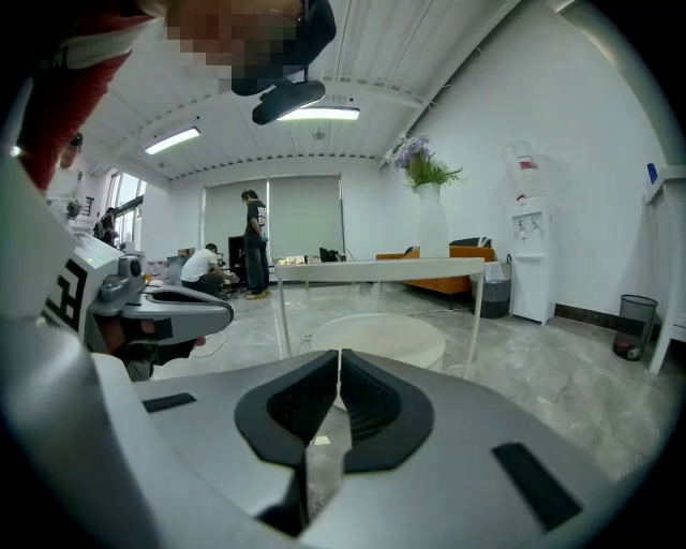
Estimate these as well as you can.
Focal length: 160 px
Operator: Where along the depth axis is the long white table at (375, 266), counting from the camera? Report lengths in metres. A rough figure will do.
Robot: 0.2 meters
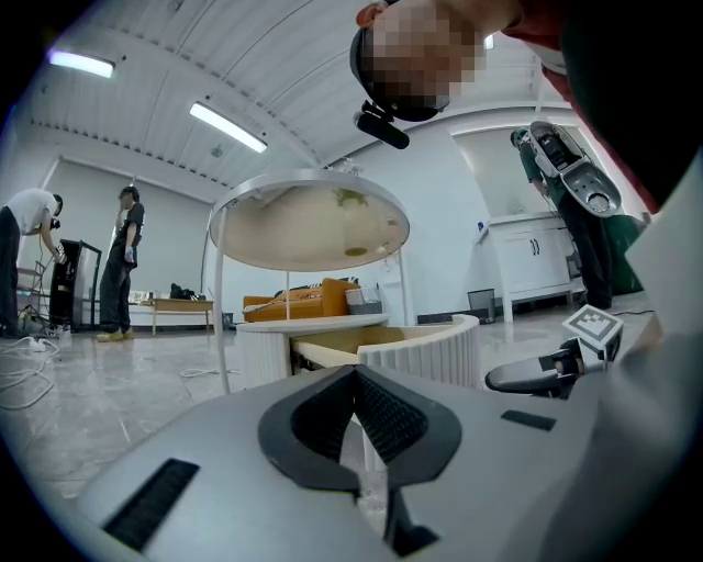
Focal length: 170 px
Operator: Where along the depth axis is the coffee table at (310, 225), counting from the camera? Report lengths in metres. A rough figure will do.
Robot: 0.4 meters
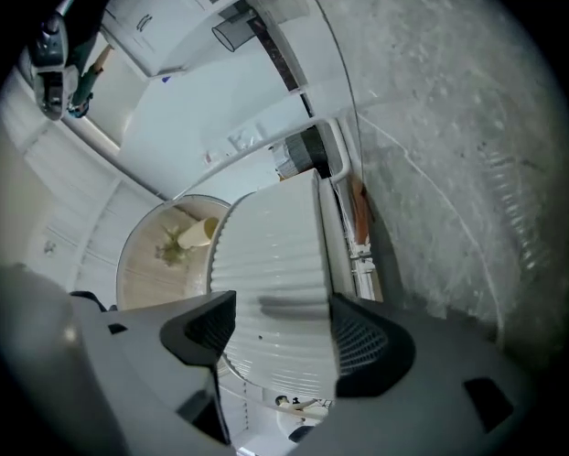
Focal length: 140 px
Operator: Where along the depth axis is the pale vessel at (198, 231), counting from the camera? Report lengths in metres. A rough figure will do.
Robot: 0.4 meters
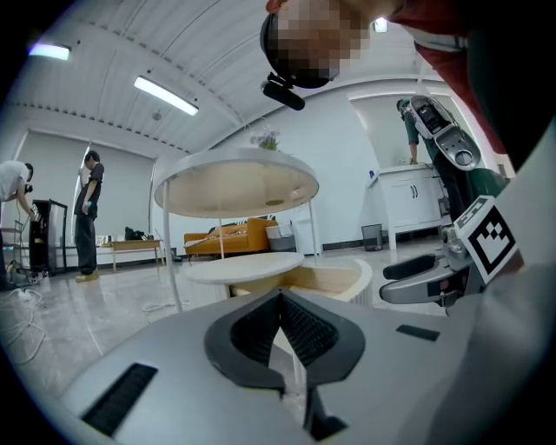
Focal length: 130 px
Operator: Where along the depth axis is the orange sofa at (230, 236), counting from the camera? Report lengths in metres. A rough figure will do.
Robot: 1.7 meters
